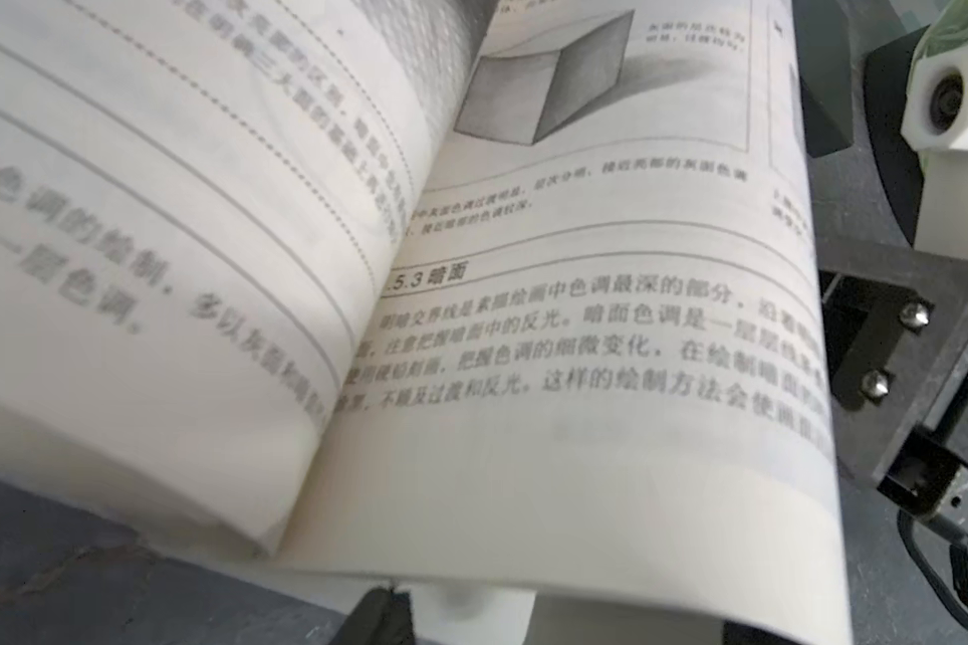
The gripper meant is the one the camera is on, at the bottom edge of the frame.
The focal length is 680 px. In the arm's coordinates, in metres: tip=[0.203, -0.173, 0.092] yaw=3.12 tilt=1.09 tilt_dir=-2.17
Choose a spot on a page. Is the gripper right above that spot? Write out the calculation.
Page: pixel (12, 144)
Going straight down, the gripper lands at: (288, 590)
Error right in the picture ≈ -0.071 m
Error up in the picture ≈ 0.054 m
Picture right, in the arm's axes = (cos(yaw), sin(yaw)) = (cos(3.12), sin(3.12)) = (-1.000, 0.022)
Picture up, in the arm's axes = (-sin(yaw), cos(yaw)) = (-0.022, -1.000)
Move = error right × picture right + error up × picture up = -0.071 × (-1.000, 0.022) + 0.054 × (-0.022, -1.000) = (0.070, -0.056) m
Goal = tip + move = (0.203, -0.173) + (0.070, -0.056) = (0.273, -0.229) m
Length of the move = √(0.070² + (-0.056)²) = 0.090 m
Lined up (within 0.02 m)? 0.090 ≥ 0.02, so no
